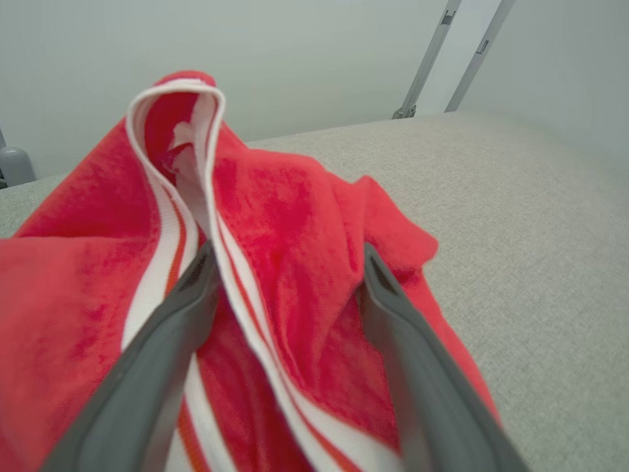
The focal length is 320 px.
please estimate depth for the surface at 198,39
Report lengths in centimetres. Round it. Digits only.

50

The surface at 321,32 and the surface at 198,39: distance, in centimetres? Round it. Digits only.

26

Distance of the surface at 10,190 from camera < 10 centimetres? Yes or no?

No.

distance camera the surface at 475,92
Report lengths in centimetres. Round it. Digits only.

85

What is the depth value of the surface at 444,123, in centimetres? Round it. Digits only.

55

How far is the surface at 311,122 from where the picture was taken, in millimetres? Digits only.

788

